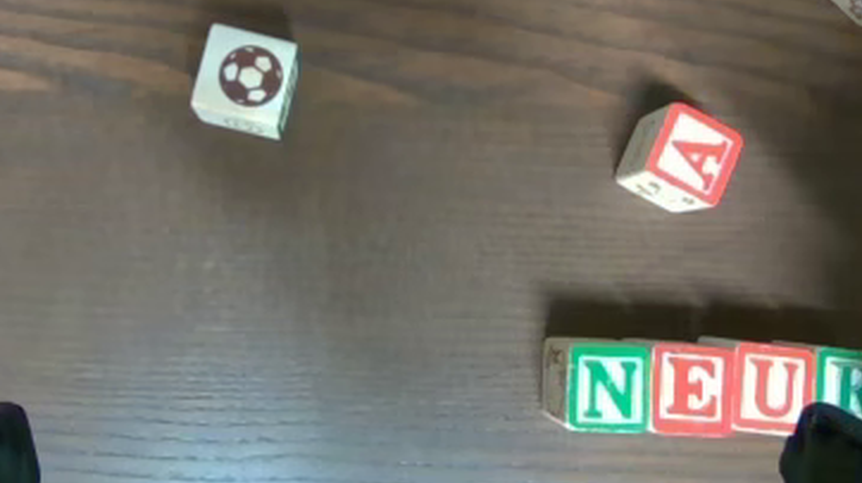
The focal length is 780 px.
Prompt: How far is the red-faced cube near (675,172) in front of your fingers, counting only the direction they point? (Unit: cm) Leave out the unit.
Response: 18.0

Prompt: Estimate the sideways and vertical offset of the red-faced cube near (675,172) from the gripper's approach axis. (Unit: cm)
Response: right 9.8 and down 4.9

